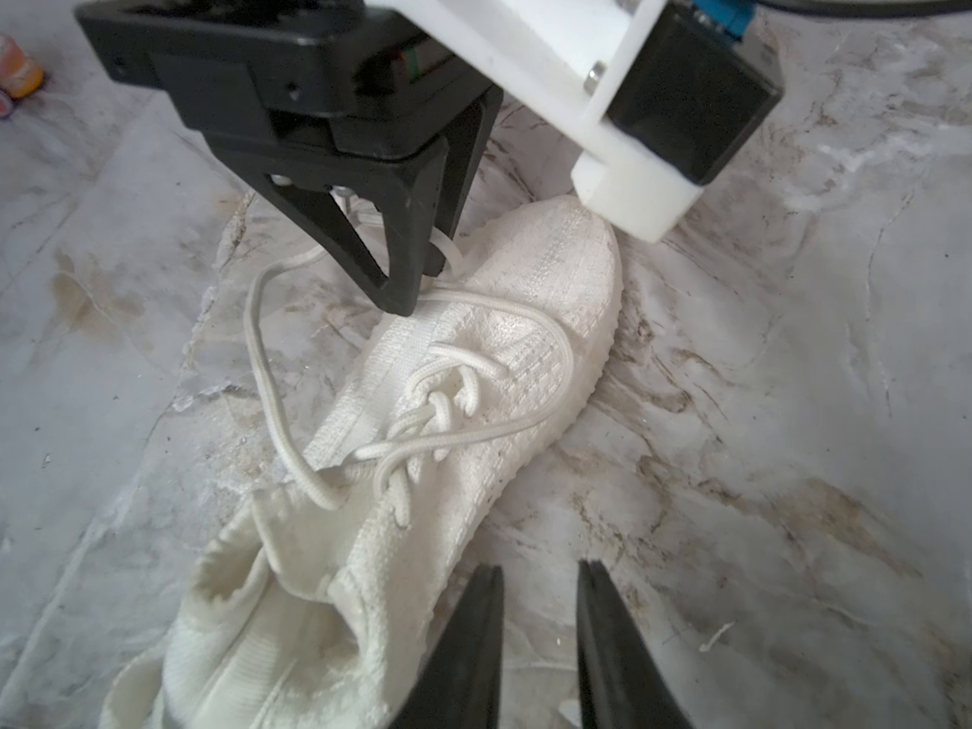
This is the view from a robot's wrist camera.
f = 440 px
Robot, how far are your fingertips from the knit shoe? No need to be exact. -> approximately 3 inches
